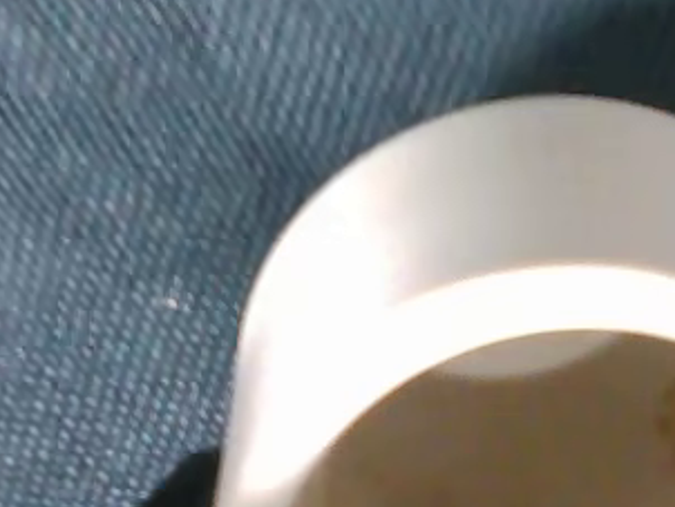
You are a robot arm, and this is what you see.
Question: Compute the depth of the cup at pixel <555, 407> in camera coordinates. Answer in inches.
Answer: Roughly 4.9 inches from the viewpoint.

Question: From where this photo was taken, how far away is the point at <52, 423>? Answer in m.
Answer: Close to 0.172 metres.

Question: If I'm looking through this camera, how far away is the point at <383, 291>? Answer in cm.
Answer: I'd estimate 8.5 centimetres.

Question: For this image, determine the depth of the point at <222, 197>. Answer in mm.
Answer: That's 155 millimetres.

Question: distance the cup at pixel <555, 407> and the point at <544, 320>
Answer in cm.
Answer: Roughly 4.6 centimetres in a straight line.

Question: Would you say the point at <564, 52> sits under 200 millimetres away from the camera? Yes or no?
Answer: Yes.

